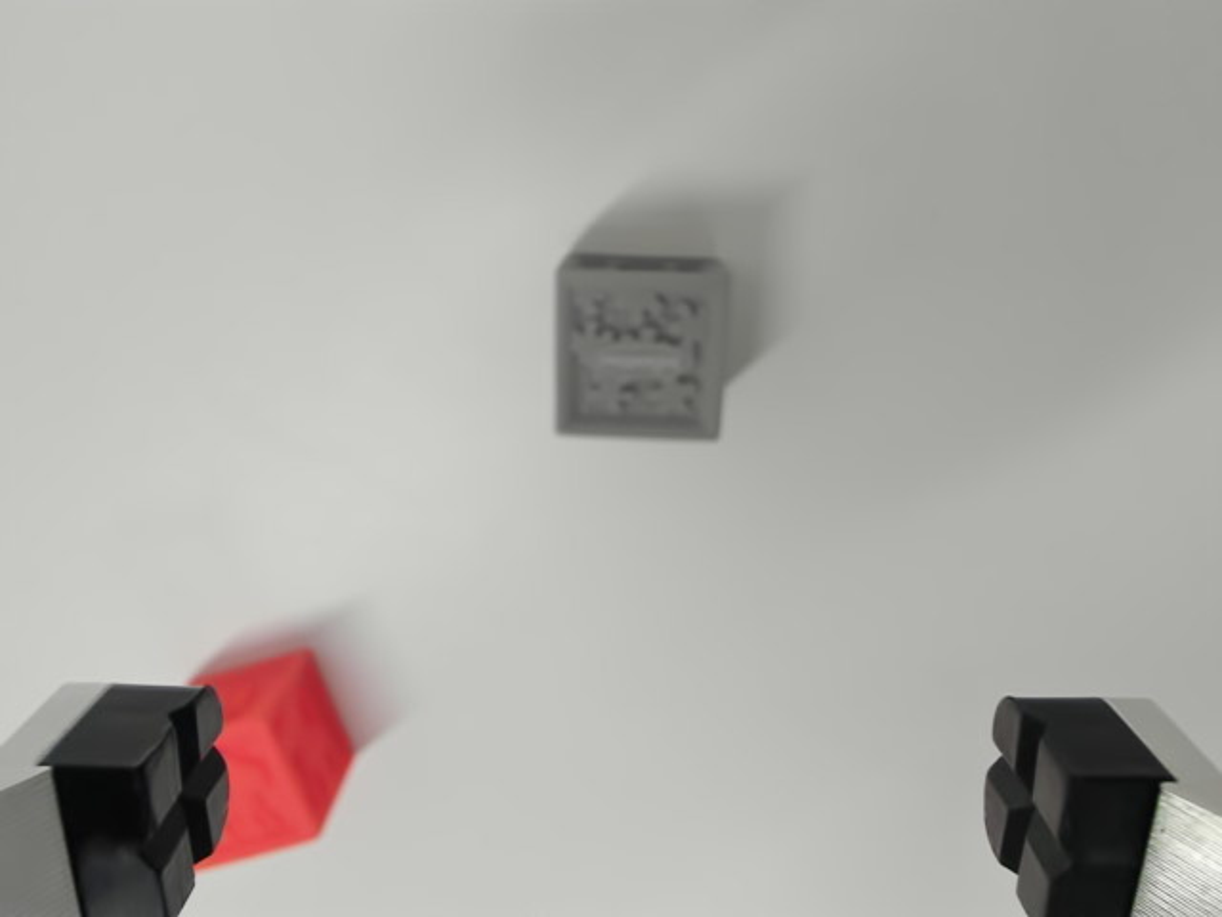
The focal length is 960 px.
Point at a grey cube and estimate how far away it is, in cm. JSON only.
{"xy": [638, 319], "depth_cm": 30.7}
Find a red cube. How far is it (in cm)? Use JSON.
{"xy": [287, 746], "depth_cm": 36.2}
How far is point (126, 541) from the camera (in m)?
0.38
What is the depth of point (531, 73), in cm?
33.1
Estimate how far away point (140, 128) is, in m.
0.34
